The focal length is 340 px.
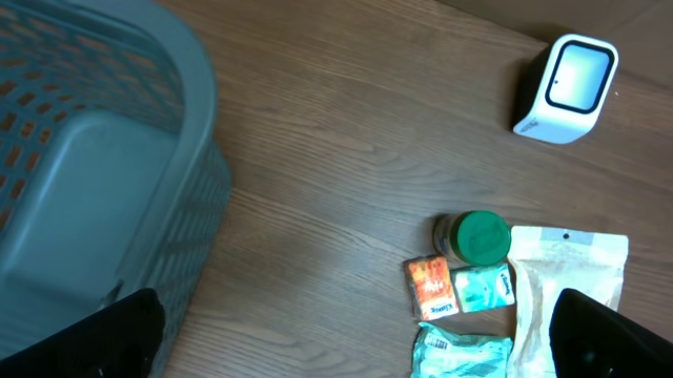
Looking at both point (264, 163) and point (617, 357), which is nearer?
point (617, 357)

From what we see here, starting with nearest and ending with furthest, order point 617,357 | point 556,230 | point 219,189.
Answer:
point 617,357, point 219,189, point 556,230

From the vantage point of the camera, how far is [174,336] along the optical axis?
0.414 m

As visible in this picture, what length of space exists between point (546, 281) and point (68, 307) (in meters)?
0.607

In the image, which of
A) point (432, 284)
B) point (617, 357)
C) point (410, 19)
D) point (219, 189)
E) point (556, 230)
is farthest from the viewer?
point (410, 19)

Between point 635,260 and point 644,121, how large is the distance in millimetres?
215

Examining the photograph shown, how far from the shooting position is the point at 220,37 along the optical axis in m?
0.498

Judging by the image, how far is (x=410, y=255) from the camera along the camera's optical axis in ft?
1.555

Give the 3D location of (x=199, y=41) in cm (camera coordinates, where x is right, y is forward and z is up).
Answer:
(-8.2, 20.1, 8.8)

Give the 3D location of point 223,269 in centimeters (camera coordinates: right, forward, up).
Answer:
(-15.3, 45.6, -10.6)

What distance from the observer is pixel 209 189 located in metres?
0.323

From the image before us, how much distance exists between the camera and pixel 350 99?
498 millimetres

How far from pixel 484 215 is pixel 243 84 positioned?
369mm

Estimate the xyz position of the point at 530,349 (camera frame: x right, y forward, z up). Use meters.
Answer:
(0.254, 0.445, -0.210)

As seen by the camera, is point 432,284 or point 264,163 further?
point 264,163

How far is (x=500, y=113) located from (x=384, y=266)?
0.285 metres

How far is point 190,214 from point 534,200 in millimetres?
461

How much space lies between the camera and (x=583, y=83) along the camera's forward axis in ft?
1.442

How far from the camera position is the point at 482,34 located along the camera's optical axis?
1.721 feet

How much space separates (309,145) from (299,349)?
0.907ft

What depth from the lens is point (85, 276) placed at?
1.358 feet

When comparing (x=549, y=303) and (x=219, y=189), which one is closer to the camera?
(x=219, y=189)

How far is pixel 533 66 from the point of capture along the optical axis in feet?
1.590
